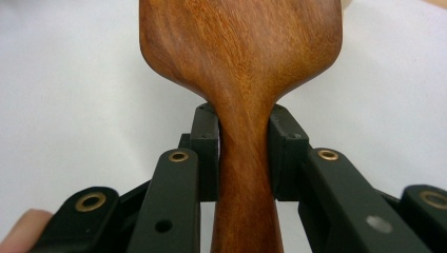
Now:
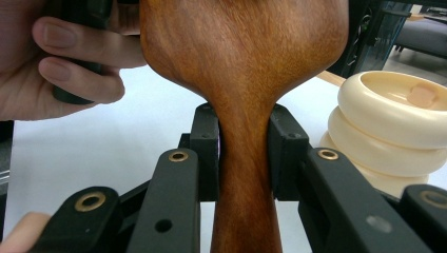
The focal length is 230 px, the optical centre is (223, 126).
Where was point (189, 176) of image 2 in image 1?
on the gripper
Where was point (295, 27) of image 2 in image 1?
moved
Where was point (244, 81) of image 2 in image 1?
moved
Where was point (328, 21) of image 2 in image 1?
moved
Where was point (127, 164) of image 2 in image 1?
[58, 53]
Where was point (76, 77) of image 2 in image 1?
out of view
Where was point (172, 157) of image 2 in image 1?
on the gripper
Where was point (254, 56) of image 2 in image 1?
moved
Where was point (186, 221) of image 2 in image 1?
on the gripper
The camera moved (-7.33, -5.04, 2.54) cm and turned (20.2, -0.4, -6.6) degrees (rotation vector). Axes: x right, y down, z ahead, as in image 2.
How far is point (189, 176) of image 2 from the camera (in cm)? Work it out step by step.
Match in image 1: it moves with the camera, so can't triangulate
Estimated depth ≈ 6.5 cm
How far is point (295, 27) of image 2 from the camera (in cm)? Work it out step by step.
Match in image 1: it moved, so can't triangulate
Estimated depth ≈ 9.0 cm
